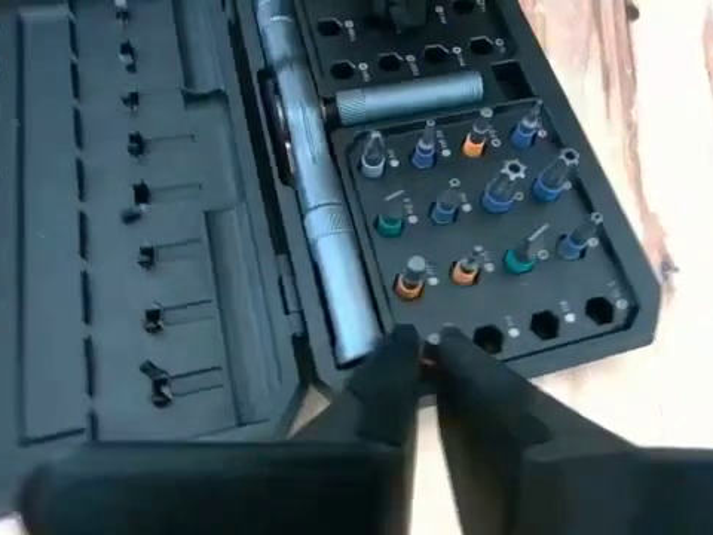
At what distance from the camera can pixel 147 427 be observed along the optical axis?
0.12m

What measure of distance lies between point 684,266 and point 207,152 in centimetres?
15.3

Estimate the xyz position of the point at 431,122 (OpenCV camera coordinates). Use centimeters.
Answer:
(2.3, -4.4, 14.6)

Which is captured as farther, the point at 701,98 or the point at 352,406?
the point at 701,98

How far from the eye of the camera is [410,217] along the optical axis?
137 millimetres

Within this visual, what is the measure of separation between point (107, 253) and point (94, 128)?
44mm

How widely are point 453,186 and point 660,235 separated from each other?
70 millimetres

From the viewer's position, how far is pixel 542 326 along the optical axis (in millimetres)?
129

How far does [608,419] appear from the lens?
0.423ft

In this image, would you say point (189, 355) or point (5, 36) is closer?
point (189, 355)

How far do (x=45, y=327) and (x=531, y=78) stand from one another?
0.16 metres

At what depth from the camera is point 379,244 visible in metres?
0.13

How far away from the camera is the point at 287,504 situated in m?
0.04

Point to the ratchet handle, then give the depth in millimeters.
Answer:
(321, 223), 134 millimeters

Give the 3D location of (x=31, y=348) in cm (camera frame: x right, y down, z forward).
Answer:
(-8.5, 2.1, 12.8)

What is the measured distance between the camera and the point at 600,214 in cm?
13.5

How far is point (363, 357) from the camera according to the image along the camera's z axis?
0.12 m

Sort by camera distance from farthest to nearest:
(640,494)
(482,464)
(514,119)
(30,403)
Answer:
1. (514,119)
2. (30,403)
3. (482,464)
4. (640,494)
